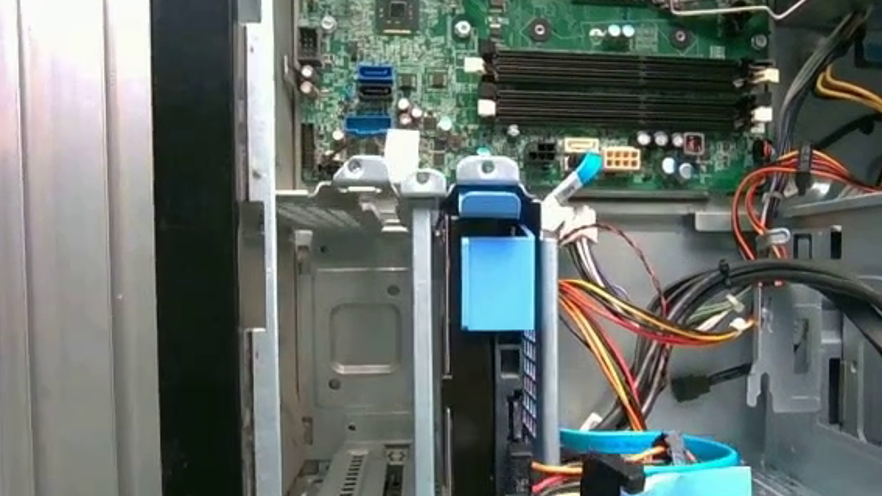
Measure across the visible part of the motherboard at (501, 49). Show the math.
Real span ≈ 23.9 cm
Edges: (298, 47), (766, 53)
Apparent span = √((766 - 298)² + (53 - 47)²) = 468 px
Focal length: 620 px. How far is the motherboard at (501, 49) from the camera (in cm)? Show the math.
Depth = focal length · real span / apparent span = 620 · 23.9 / 468 = 31.7 cm
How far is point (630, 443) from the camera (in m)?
0.215
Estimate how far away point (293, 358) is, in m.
0.304
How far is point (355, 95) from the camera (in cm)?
29.9
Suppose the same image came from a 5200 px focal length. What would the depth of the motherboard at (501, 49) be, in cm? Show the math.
Depth = focal length · real span / apparent span = 5200 · 23.9 / 468 = 265.6 cm
